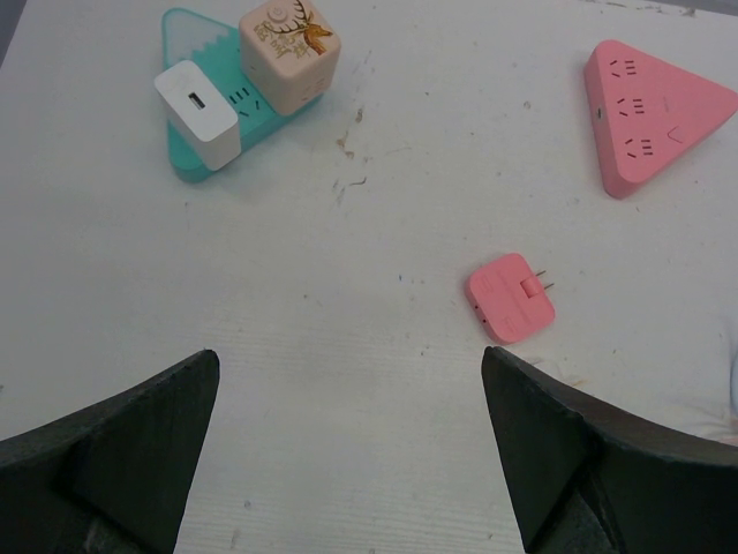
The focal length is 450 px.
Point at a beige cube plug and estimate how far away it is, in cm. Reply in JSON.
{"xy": [291, 49], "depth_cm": 31.0}
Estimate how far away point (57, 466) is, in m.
0.07
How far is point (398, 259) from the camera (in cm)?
37.1
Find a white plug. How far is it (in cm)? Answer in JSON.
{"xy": [198, 110], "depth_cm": 29.3}
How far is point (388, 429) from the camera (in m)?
0.33
